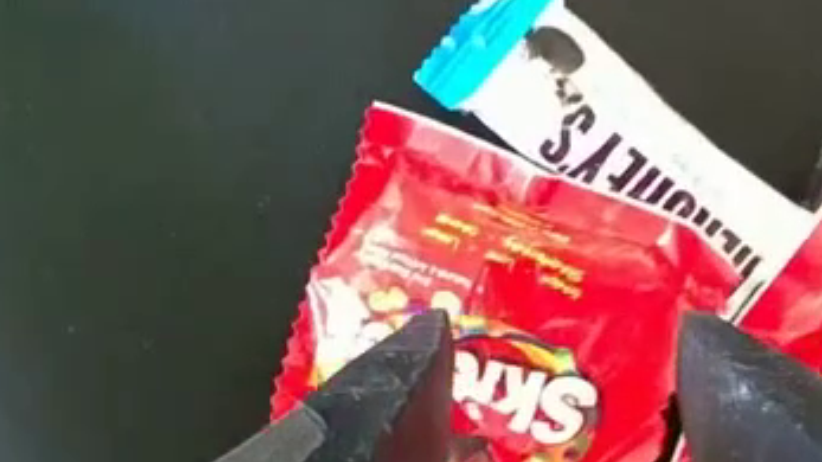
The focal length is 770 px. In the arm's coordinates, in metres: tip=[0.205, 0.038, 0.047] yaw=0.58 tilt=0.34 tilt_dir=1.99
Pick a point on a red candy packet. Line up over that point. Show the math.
Red candy packet: at (562, 273)
Going straight down, the gripper lands at: (543, 312)
Gap right in the image ≈ 0.004 m
Gap up in the image ≈ 0.007 m
Image right, in the arm's axes = (cos(yaw), sin(yaw)) = (cos(0.58), sin(0.58)) = (0.836, 0.548)
Image up, in the arm's axes = (-sin(yaw), cos(yaw)) = (-0.548, 0.836)
Move = gap right × image right + gap up × image up = 0.004 × (0.836, 0.548) + 0.007 × (-0.548, 0.836) = (0.000, 0.008) m
New position = tip + move = (0.205, 0.038) + (0.000, 0.008) = (0.205, 0.046) m
Length of the move = √(0.000² + 0.008²) = 0.008 m
Lined up before the move (within 0.02 m)? 0.008 < 0.02, so yes
